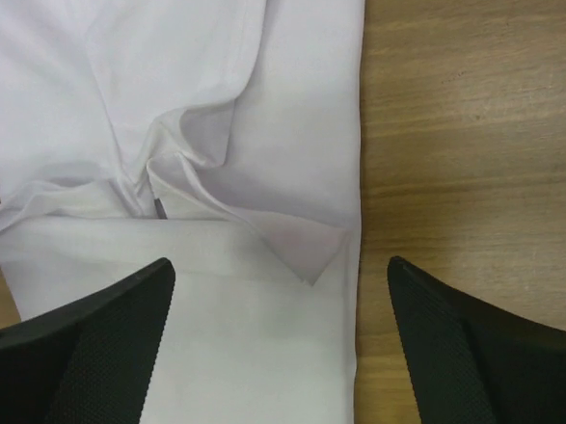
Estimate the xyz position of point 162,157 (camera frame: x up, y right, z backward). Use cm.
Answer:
(2.8, -6.1, -19.4)

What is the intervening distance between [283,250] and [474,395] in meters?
0.117

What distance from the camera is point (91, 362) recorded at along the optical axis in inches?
3.54

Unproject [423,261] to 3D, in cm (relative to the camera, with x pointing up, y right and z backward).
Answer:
(-2.4, 6.8, -18.0)

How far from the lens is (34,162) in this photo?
241mm

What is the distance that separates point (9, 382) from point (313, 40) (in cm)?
16.5

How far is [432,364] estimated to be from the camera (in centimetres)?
10.1

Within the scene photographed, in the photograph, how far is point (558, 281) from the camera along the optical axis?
163 mm

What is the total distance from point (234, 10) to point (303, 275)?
0.437ft

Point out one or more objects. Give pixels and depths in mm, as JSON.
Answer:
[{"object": "white shirt", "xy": [175, 80], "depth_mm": 199}]

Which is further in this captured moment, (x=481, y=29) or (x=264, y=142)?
(x=264, y=142)

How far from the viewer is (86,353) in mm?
88

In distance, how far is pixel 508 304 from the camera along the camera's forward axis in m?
0.172

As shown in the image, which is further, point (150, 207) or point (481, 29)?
point (150, 207)

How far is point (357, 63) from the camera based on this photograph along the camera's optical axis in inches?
6.71

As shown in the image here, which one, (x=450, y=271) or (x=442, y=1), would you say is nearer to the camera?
(x=442, y=1)

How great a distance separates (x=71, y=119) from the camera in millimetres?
225

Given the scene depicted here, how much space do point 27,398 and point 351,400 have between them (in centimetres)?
17.7
